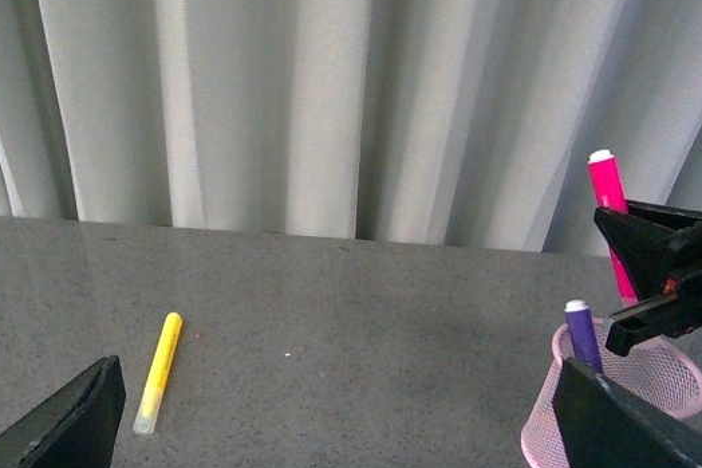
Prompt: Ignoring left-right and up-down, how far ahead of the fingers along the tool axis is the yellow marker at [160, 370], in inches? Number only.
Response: 10.4

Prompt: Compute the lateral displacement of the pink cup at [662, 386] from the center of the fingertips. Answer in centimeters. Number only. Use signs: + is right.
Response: 24.4

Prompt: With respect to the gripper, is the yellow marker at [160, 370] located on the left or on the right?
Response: left

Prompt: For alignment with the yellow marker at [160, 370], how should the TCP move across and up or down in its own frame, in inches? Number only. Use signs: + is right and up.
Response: [-4.4, -8.9]

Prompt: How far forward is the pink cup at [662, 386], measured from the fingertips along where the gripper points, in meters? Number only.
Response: 0.189

